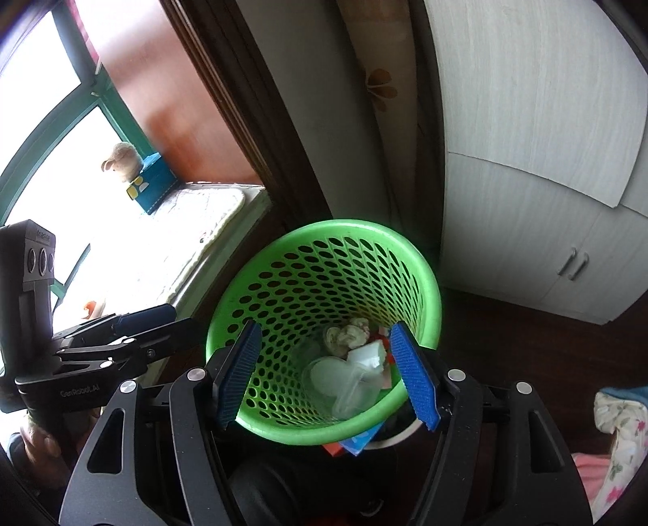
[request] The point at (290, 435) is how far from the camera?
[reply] 16.7 cm
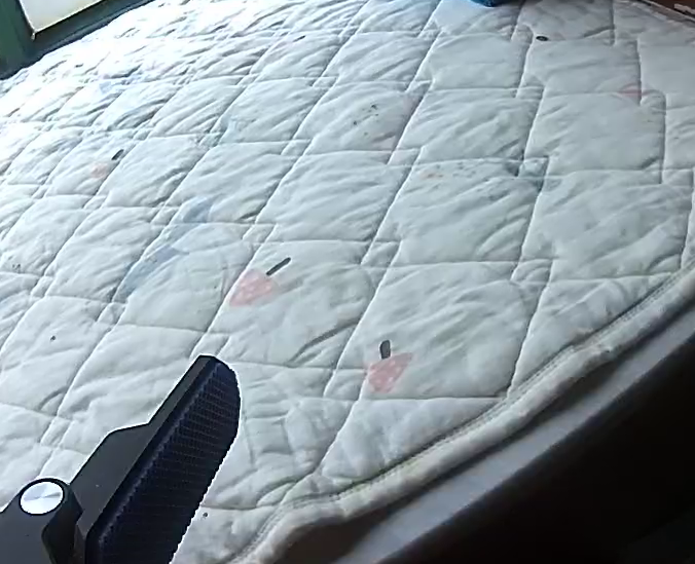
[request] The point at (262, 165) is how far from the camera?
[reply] 39.7 cm
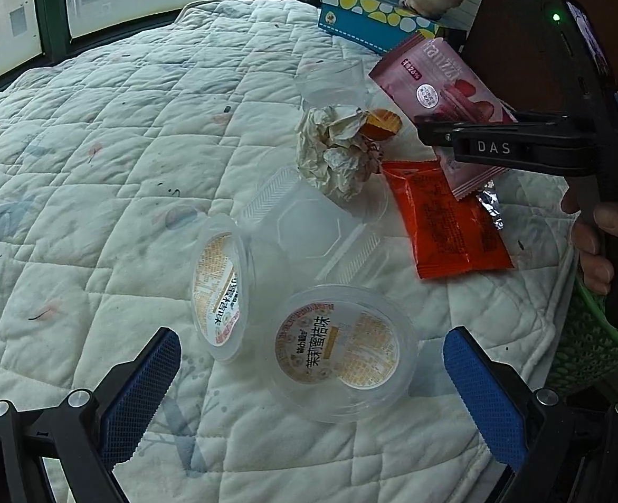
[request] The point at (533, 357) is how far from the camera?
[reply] 17.9 cm
